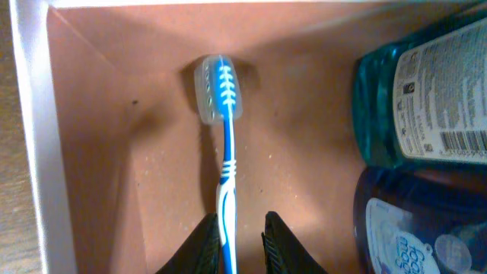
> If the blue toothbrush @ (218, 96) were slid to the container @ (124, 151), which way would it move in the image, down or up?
Down.
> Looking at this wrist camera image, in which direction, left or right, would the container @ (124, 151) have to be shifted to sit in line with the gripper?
Right.
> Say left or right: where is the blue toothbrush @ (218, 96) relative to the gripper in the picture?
Left.
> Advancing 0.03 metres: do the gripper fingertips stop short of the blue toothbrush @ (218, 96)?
Yes.
